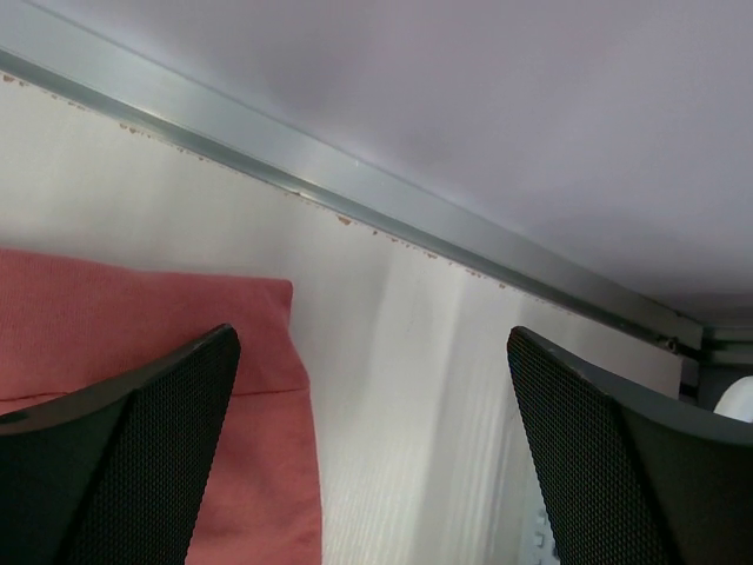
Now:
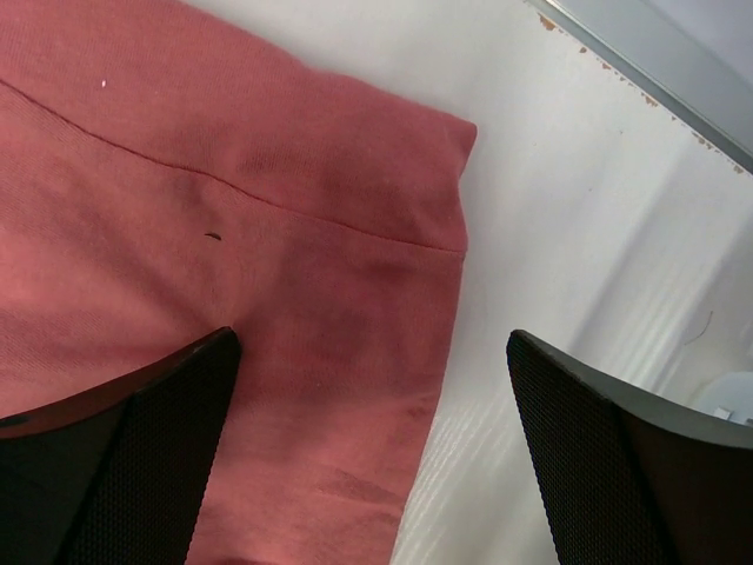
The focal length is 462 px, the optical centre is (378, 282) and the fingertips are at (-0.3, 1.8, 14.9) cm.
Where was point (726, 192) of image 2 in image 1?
[499, 304]
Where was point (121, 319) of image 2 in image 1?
out of view
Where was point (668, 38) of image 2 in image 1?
[430, 205]
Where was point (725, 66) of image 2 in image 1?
[471, 215]
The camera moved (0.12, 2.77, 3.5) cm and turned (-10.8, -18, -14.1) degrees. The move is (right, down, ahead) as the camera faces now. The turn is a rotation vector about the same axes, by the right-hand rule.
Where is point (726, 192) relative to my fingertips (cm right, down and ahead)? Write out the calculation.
Same point in image 1: (499, 304)
Lens distortion: small
Without the rotation = (499, 304) rotated by (10.8, 18, 14.1) degrees = (674, 267)
Shift in y = 267 - 192 = 75 px
Pixels from centre = 267 - 282 = -15 px
Depth = (focal length * move down - pixels from centre * move ahead) / shift = (462 * 2.77 - (-15) * 3.5) / 75 = (1279.74 - (-52.5)) / 75 = 1332.24 / 75 = 17.8 cm
Right of the camera ≈ 13.6 cm
Down from the camera ≈ -3.5 cm
Offset = (right, down, depth) - fingertips = (13.6, -3.5, 17.8) - (-0.3, 1.8, 14.9) = (13.9, -5.3, 2.9) cm
Between the fingers? no
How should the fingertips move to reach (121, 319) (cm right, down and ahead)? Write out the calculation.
Same point in image 1: out of view, so can't triangulate
Depth by eye ≈ 13.7 cm
Right of the camera = (x - centre x) * depth / focal length = (121 - 378) * 13.7 / 462 = -7.6 cm
Down from the camera = (y - centre y) * depth / focal length = (319 - 282) * 13.7 / 462 = 1.1 cm
Offset = (right, down, depth) - fingertips = (-7.6, 1.1, 13.7) - (-0.3, 1.8, 14.9) = (-7.3, -0.7, -1.2) cm
Between the fingers? no
